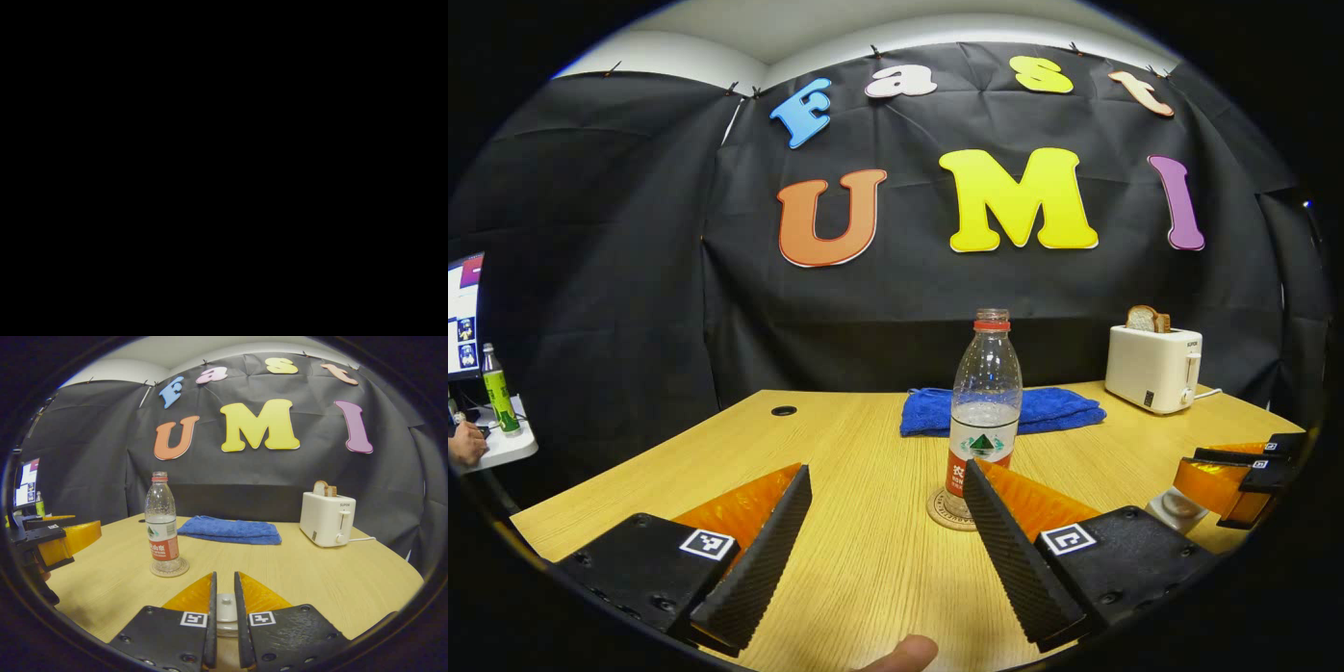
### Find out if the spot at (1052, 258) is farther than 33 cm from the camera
Yes.

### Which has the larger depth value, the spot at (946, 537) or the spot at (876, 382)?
The spot at (876, 382).

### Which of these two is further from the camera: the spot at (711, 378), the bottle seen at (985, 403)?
The spot at (711, 378).

